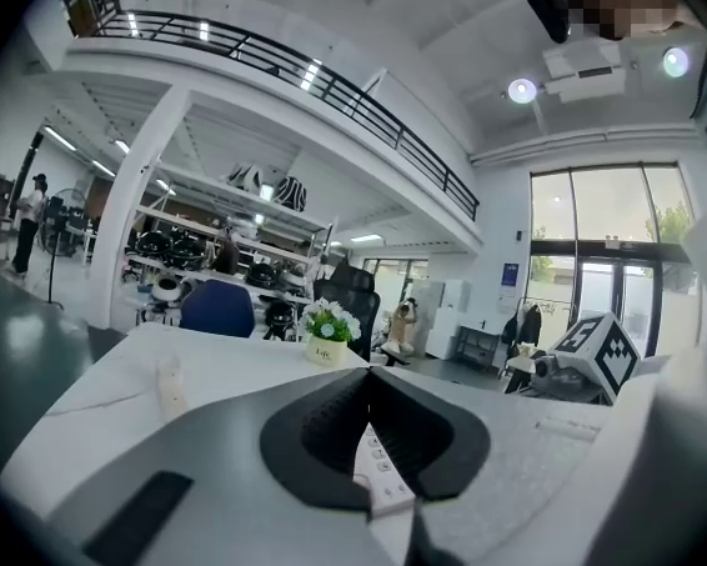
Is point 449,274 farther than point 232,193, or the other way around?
point 449,274

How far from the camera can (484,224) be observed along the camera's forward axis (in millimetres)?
3448

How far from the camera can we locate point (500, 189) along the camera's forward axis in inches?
126.72

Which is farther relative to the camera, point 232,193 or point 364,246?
point 364,246

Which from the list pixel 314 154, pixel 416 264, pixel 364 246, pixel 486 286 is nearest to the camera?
pixel 314 154

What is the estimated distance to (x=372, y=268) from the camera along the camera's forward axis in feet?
18.030

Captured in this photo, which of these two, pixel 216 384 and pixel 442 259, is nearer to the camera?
pixel 216 384

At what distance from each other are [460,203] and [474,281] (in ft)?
5.479

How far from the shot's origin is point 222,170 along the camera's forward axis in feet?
10.141

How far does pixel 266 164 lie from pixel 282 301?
2.417 m

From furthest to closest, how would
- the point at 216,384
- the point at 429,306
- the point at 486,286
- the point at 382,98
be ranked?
the point at 429,306 > the point at 486,286 > the point at 382,98 > the point at 216,384

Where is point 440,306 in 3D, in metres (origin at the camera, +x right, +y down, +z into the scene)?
(1.811, 0.515, 3.712)

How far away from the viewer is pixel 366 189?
285.1 cm

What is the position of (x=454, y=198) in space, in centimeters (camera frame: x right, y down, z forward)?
(198.2, -168.4, 322.8)

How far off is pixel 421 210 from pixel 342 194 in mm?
1465

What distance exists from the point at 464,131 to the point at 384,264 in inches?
160.12

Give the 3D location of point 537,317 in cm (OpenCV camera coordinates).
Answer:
(310.8, 64.8, 237.4)

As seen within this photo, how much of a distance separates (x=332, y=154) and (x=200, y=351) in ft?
7.092

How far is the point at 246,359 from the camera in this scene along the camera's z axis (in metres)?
0.457

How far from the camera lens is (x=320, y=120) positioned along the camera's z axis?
1644 millimetres

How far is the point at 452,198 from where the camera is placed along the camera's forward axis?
10.527 feet

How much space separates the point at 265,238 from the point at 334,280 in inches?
176.20

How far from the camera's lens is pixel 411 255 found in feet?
15.749
